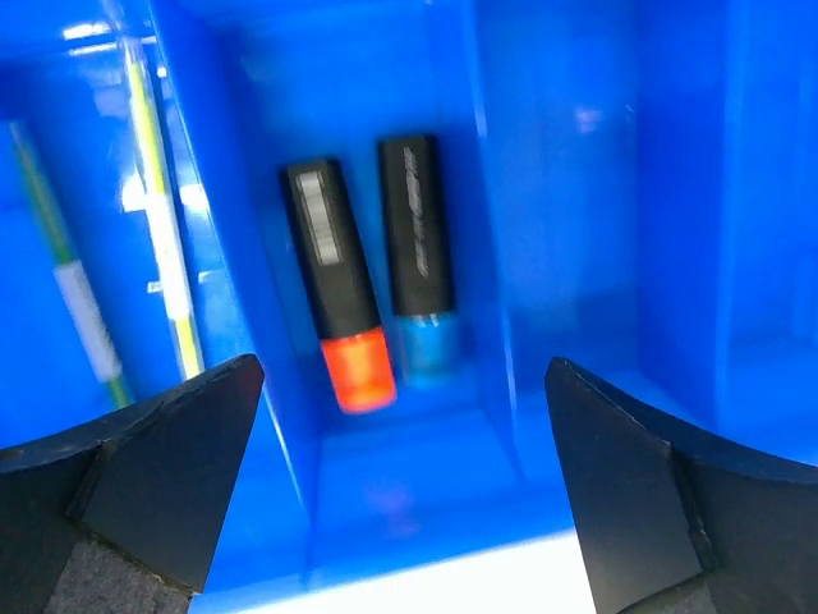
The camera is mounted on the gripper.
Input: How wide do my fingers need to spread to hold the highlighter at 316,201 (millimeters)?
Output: 25 millimeters
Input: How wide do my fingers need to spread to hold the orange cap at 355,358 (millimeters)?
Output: 24 millimeters
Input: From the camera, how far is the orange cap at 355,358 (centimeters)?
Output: 19.8 centimeters
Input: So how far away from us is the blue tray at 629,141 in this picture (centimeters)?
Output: 21.7 centimeters
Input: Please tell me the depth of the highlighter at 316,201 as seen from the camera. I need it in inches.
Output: 7.5 inches
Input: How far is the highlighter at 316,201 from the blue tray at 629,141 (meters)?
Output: 0.137 meters
